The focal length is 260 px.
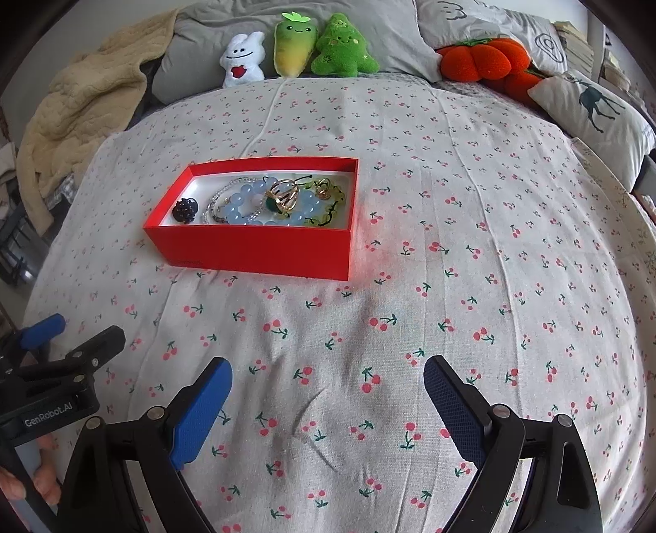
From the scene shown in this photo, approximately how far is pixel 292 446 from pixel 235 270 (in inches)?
5.88

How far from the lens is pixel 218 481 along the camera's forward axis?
0.349ft

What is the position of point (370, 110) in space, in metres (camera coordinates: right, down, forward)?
(0.068, -0.255, 0.356)

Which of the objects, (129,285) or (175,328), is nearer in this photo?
(175,328)

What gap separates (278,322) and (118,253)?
0.231 m

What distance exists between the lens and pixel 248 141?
33.9cm

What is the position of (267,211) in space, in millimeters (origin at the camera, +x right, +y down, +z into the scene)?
(-48, -45, 197)

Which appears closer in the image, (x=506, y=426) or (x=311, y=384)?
(x=506, y=426)

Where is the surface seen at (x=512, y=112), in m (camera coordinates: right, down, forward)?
(0.363, -0.318, 0.338)

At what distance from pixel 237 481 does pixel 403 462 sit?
103mm

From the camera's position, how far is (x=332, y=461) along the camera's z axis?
4.60 inches

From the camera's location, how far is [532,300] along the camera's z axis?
17.3cm

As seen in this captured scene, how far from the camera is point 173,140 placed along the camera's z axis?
0.382 metres

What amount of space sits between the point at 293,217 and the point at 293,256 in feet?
0.101

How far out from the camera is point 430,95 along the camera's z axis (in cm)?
38.1

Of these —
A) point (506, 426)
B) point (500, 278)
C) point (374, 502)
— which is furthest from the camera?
point (500, 278)

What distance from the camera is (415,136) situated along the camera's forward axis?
1.091ft

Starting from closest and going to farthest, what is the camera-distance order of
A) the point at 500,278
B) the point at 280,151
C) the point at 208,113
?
1. the point at 500,278
2. the point at 280,151
3. the point at 208,113

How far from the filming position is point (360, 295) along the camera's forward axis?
189mm

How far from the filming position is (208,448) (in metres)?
0.122

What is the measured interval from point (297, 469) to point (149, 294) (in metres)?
0.199

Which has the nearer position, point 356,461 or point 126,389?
point 356,461

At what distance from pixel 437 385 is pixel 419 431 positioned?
6.2 cm
